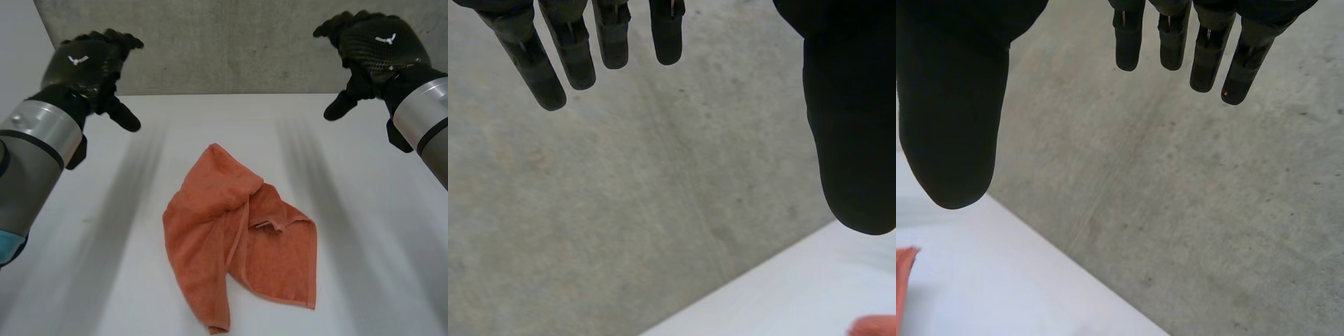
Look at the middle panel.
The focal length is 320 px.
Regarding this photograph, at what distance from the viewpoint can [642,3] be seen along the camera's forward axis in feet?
2.288

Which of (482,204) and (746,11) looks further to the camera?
(746,11)

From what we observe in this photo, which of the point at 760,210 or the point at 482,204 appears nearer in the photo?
the point at 482,204

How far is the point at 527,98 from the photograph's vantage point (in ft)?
2.062

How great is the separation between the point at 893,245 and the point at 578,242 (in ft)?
1.923

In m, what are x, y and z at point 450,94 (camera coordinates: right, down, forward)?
(-0.406, -0.135, 0.598)

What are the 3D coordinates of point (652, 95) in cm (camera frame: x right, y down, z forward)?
(-4.1, -15.4, 68.9)

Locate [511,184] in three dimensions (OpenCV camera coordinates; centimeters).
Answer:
(-30.4, 3.2, 61.1)

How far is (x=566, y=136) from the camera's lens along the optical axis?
2.103 ft

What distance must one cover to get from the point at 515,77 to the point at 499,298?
41.7 cm

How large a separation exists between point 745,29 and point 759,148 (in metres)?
0.276

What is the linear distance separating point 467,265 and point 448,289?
52mm

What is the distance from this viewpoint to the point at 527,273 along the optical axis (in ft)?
1.995

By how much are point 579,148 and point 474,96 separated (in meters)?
0.211

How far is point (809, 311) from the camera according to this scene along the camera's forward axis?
1.607 feet

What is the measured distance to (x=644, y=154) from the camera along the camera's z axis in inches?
26.62

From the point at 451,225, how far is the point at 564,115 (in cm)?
28.6

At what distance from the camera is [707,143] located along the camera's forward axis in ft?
2.334

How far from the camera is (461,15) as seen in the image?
24.10 inches

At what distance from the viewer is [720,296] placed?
0.655m

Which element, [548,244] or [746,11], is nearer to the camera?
[548,244]
